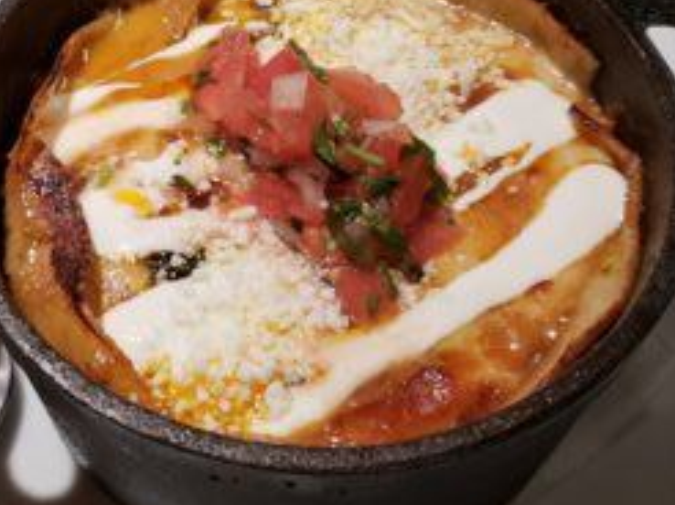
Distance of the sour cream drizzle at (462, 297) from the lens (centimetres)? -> 45.3 cm
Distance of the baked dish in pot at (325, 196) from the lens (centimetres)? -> 45.7 cm
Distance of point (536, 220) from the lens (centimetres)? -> 46.6 cm
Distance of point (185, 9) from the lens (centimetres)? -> 50.7 cm
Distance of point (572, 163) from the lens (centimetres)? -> 47.4 cm
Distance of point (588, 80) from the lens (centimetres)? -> 49.1 cm
